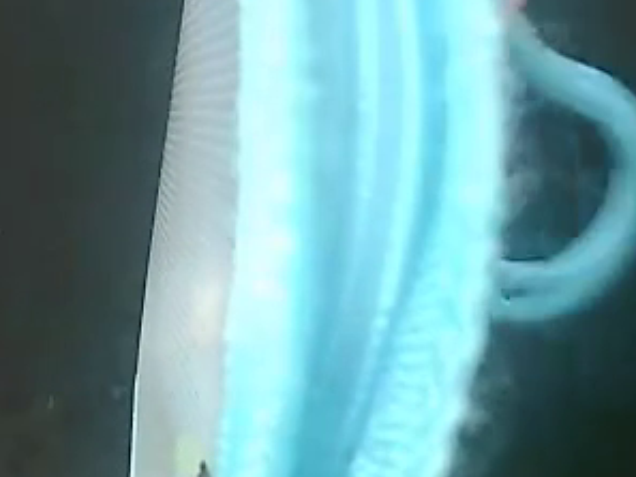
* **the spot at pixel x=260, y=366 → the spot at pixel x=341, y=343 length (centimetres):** 0.9
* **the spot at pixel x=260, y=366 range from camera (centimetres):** 9.9
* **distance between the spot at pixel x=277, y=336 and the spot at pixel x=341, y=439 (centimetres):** 1.6
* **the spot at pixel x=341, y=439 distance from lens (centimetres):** 10.4
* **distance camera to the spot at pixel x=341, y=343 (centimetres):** 10.1
